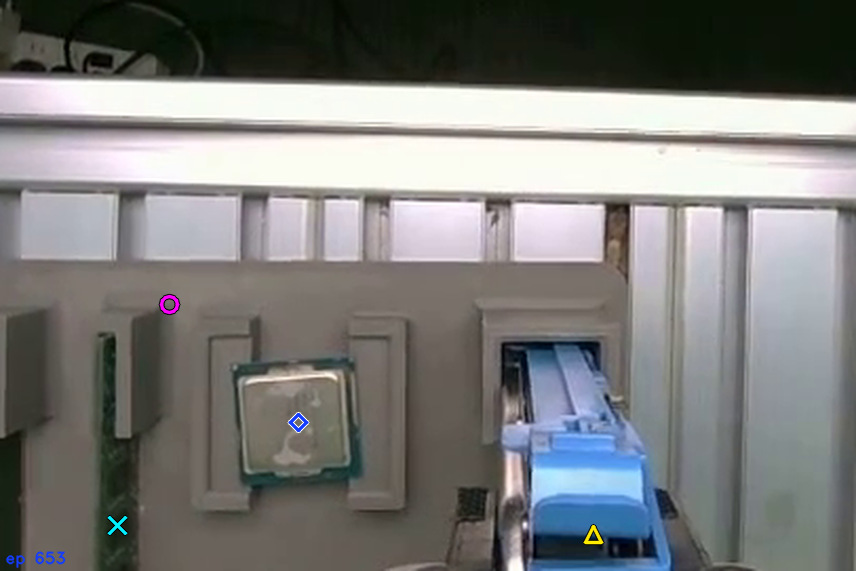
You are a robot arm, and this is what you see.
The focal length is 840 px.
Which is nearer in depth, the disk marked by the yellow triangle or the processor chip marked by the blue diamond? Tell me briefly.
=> The disk is closer to the camera.
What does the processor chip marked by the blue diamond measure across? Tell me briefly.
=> Something like 3.6 cm.
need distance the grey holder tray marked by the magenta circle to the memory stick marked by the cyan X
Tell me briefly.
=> Around 6.8 cm, point to point.
